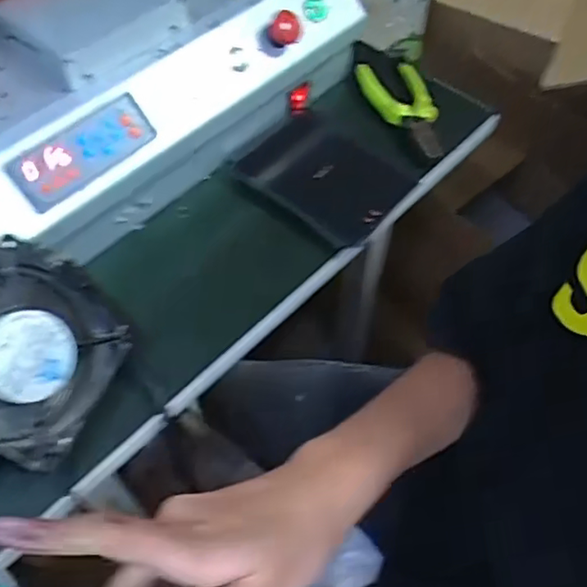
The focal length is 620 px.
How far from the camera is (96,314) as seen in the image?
455 millimetres

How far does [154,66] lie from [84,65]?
0.054 m

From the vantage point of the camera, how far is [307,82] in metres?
0.603

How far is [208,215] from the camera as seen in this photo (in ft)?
1.846

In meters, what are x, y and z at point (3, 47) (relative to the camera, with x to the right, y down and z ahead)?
(-0.232, -0.197, 0.496)

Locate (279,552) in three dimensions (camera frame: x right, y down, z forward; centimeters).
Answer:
(-0.6, 11.6, 27.8)

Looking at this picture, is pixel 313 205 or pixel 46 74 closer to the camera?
pixel 46 74

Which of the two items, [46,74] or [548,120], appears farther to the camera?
[548,120]

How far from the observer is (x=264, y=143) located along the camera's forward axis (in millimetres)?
588

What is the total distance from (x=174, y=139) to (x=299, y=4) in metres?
0.170

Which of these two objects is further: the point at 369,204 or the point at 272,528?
the point at 369,204

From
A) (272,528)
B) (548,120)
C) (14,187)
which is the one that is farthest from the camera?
(548,120)

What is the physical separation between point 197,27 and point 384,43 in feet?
4.210

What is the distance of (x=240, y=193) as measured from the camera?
566 mm

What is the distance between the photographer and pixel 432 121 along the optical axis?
1.979 feet

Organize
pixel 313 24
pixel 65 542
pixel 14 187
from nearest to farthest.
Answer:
pixel 65 542
pixel 14 187
pixel 313 24

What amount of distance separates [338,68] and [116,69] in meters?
0.225

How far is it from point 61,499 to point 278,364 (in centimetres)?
35.6

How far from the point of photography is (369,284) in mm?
852

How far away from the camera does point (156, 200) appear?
21.65 inches

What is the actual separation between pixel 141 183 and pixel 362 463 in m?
0.300

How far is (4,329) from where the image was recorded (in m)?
0.397

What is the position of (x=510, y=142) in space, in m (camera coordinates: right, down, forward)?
(0.340, -0.237, 0.970)
